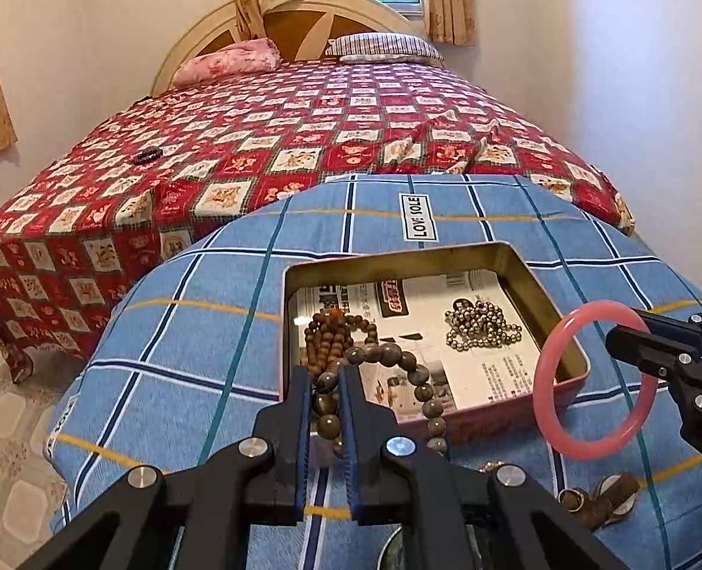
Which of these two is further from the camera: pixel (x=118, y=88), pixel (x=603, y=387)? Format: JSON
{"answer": "pixel (x=118, y=88)"}

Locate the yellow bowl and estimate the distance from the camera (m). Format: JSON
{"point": null, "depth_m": null}

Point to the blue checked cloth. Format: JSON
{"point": [200, 348]}

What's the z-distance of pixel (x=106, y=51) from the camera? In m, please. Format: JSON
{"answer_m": 1.75}

